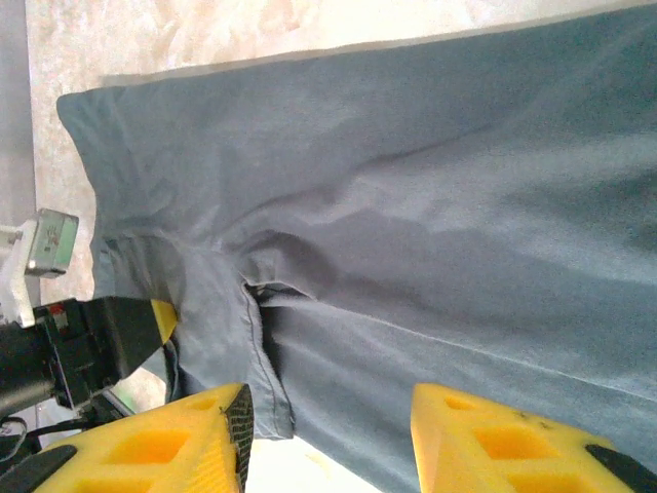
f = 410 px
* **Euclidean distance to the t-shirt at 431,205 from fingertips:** 12.2 centimetres
